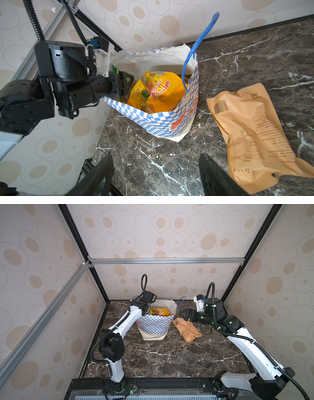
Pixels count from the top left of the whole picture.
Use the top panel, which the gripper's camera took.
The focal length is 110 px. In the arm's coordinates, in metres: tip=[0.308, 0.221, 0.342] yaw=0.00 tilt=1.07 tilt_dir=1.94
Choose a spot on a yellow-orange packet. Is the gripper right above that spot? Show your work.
Yellow-orange packet: pixel (163, 94)
Where the gripper would land: (215, 158)
Error right in the picture ≈ -0.070 m
Error up in the picture ≈ 0.146 m
Picture right, in the arm's axes = (cos(yaw), sin(yaw)) = (cos(0.00), sin(0.00)) = (1.000, 0.000)
Picture up, in the arm's axes = (-sin(yaw), cos(yaw)) = (0.000, 1.000)
Move = error right × picture right + error up × picture up = -0.070 × (1.000, 0.000) + 0.146 × (0.000, 1.000) = (-0.070, 0.146) m
New position = tip + move = (0.308, 0.221) + (-0.070, 0.146) = (0.238, 0.367) m
Length of the move = √((-0.070)² + 0.146²) = 0.162 m
Lined up (within 0.02 m)? 0.162 ≥ 0.02, so no
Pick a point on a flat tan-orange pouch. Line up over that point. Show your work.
Flat tan-orange pouch: pixel (251, 132)
Where the gripper would land: (215, 158)
Error right in the picture ≈ 0.104 m
Error up in the picture ≈ 0.054 m
Picture right, in the arm's axes = (cos(yaw), sin(yaw)) = (cos(0.00), sin(0.00)) = (1.000, 0.000)
Picture up, in the arm's axes = (-sin(yaw), cos(yaw)) = (0.000, 1.000)
Move = error right × picture right + error up × picture up = 0.104 × (1.000, 0.000) + 0.054 × (0.000, 1.000) = (0.104, 0.054) m
New position = tip + move = (0.308, 0.221) + (0.104, 0.054) = (0.412, 0.275) m
Length of the move = √(0.104² + 0.054²) = 0.117 m
Already lined up (within 0.02 m)? 0.117 ≥ 0.02, so no
